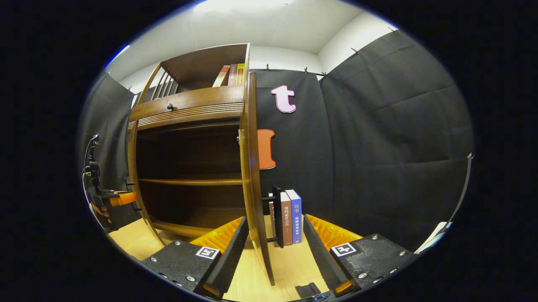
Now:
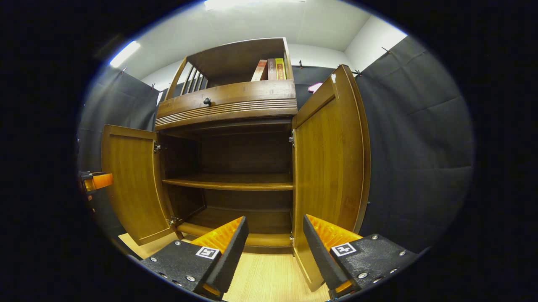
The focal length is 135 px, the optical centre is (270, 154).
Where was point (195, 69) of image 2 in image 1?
[166, 74]
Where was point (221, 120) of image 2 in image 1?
[181, 123]
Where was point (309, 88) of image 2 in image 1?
[272, 91]
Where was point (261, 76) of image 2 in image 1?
[222, 82]
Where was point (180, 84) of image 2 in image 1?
[152, 87]
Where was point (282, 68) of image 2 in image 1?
[242, 73]
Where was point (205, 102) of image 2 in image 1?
[168, 107]
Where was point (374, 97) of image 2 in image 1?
[337, 98]
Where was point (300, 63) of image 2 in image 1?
[267, 66]
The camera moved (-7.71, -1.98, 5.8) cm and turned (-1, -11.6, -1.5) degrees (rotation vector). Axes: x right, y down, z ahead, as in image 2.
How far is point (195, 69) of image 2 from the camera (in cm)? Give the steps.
Same point in image 1: (166, 74)
Lens distortion: too large to triangulate
Estimated depth ≈ 66.8 cm
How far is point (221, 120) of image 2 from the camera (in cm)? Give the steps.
Same point in image 1: (181, 123)
Lens distortion: too large to triangulate
Estimated depth ≈ 40.4 cm
